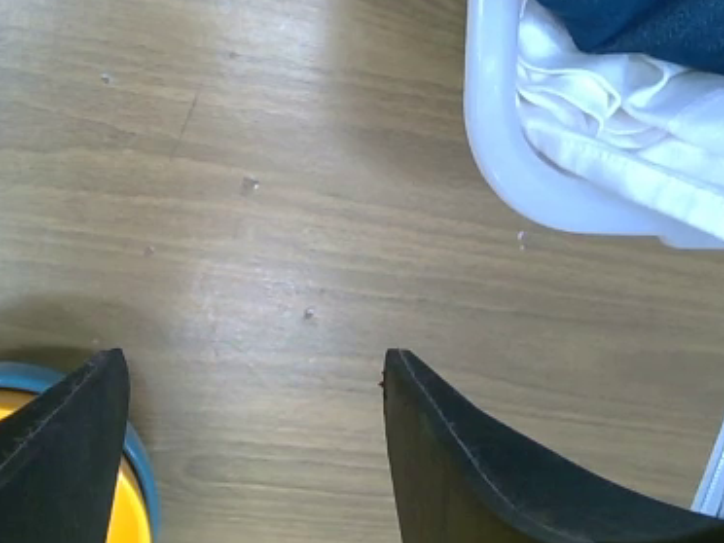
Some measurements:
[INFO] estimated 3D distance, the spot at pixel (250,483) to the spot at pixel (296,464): 2cm
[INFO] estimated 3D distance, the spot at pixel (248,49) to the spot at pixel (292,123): 3cm
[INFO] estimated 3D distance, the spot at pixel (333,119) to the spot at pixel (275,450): 15cm
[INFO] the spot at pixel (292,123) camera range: 30cm
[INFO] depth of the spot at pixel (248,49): 29cm
